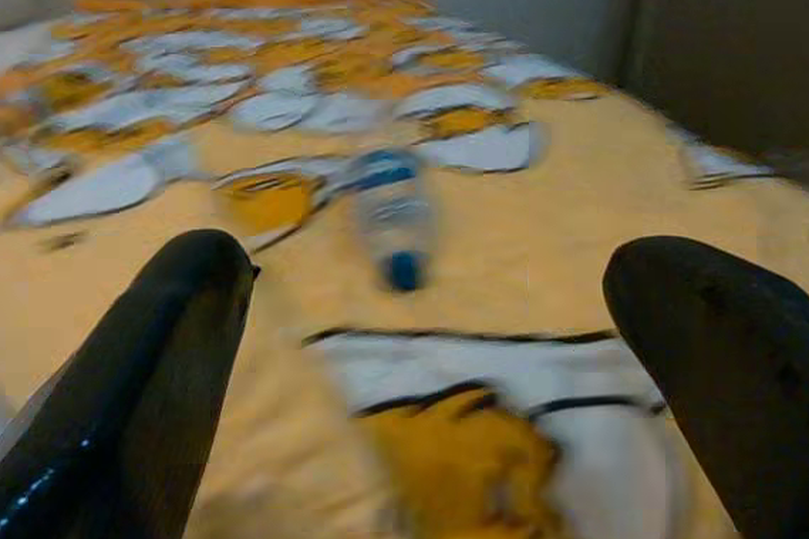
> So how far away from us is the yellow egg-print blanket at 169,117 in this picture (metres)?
Maybe 0.652 metres.
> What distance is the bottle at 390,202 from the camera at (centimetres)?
Roughly 42.2 centimetres.
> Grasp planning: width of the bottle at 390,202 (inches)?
It measures about 2.1 inches.
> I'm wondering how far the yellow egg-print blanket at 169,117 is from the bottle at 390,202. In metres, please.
Just about 0.353 metres.
